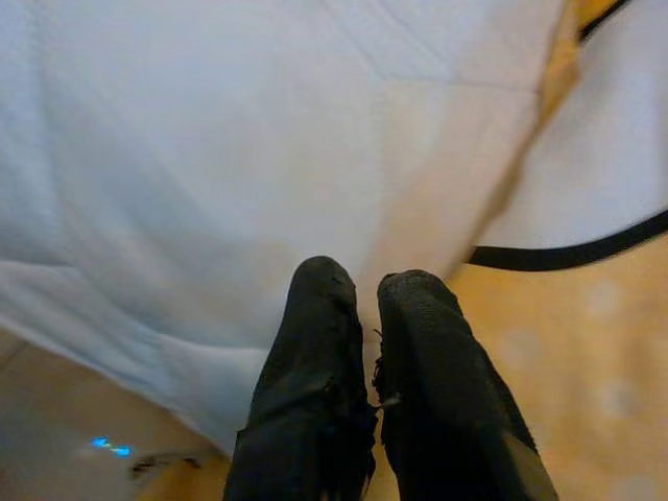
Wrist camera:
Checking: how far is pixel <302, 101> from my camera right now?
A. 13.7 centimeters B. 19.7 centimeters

A.

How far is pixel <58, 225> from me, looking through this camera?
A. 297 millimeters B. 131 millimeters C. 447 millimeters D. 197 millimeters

B.

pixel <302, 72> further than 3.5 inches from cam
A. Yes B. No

A.

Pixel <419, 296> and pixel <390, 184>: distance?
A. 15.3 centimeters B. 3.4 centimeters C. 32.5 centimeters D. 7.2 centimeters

D.

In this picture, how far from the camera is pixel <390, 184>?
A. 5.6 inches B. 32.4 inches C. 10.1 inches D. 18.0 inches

A.

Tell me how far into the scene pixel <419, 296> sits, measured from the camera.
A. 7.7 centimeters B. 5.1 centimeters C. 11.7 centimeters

A.

